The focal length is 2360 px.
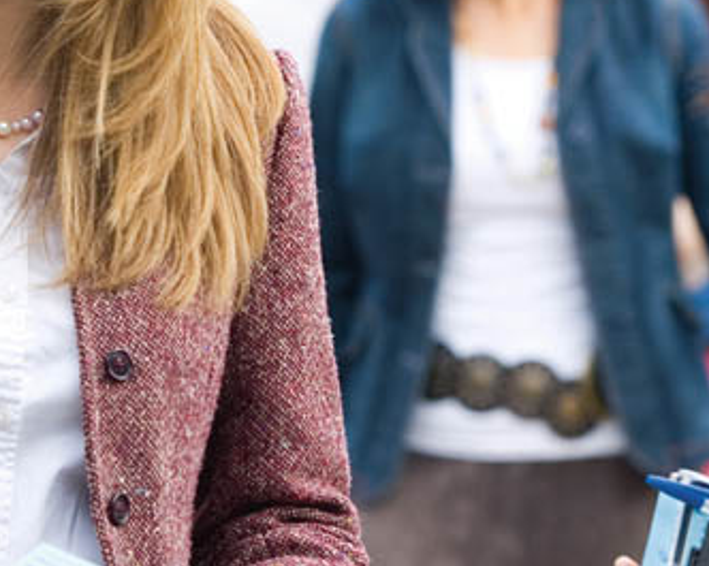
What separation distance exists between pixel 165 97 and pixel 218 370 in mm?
291

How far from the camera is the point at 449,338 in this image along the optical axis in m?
4.46

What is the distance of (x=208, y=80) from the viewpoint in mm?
2472

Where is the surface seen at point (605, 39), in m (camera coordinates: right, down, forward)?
(0.48, -0.47, 4.56)

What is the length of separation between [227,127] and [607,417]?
212 cm

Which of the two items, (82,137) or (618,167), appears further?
(618,167)

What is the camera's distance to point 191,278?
238cm

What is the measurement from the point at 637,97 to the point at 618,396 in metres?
0.57

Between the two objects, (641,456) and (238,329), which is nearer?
(238,329)

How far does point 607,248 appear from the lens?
4412mm

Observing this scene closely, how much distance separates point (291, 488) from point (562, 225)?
6.76 ft

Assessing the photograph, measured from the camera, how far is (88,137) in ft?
7.93

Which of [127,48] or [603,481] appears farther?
[603,481]

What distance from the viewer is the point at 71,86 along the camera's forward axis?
2442 mm

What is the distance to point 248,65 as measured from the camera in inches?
101

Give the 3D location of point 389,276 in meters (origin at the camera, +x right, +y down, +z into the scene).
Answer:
(0.07, -0.01, 4.47)

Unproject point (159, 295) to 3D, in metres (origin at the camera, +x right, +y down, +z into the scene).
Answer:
(-0.20, 0.01, 2.38)

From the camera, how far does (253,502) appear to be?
8.23ft

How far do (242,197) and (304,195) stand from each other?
0.27ft

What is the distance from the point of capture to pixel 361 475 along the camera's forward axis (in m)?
4.47

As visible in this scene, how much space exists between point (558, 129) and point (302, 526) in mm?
2082
